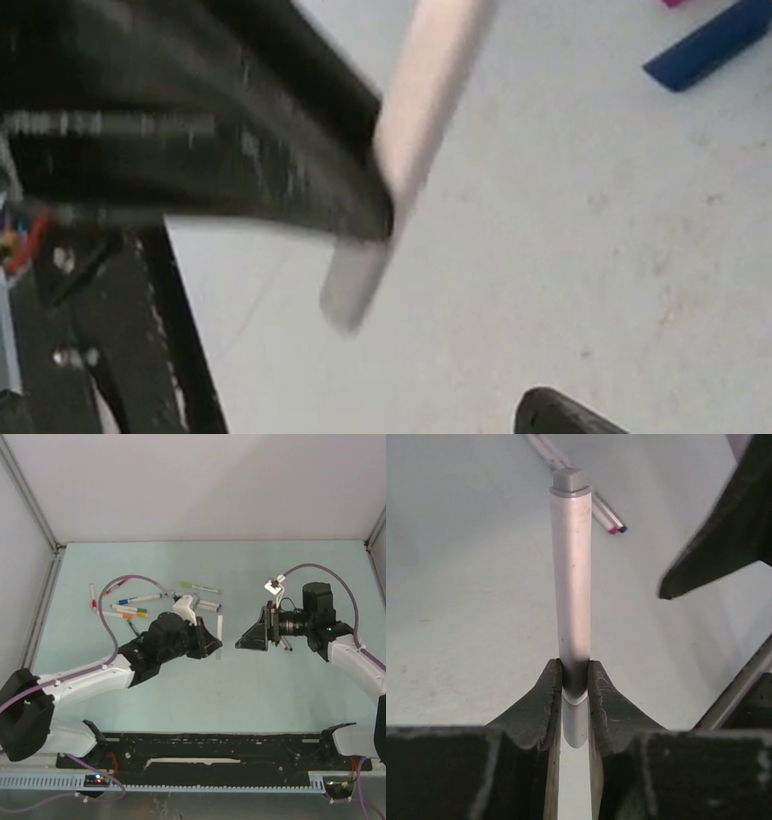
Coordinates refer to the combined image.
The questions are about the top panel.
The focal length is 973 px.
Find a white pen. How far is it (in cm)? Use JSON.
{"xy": [450, 1], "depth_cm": 15.3}
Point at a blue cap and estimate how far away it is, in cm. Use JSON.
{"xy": [709, 41], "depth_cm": 30.0}
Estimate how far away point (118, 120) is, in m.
0.19
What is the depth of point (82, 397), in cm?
51.2
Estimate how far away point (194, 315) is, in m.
0.47
